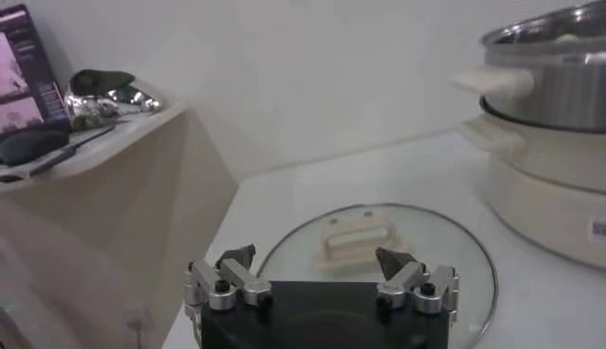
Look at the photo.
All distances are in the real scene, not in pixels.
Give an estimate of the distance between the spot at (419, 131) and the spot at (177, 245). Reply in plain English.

The 3D distance between the spot at (419, 131) and the spot at (177, 245) comes to 688 millimetres.

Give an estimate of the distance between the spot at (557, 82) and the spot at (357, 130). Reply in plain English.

The 3D distance between the spot at (557, 82) and the spot at (357, 130) comes to 440 millimetres.

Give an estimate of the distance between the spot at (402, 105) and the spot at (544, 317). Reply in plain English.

The 3D distance between the spot at (402, 105) and the spot at (544, 317) comes to 468 millimetres.

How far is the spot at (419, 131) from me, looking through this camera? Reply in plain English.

The spot at (419, 131) sits 680 millimetres from the camera.

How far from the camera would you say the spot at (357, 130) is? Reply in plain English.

The spot at (357, 130) has a depth from the camera of 686 millimetres.

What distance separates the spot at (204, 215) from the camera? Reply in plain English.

The z-distance from the camera to the spot at (204, 215) is 806 millimetres.

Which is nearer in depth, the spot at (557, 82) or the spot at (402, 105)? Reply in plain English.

For the spot at (557, 82) versus the spot at (402, 105), closer to the camera is the spot at (557, 82).

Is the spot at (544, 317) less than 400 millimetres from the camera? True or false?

True

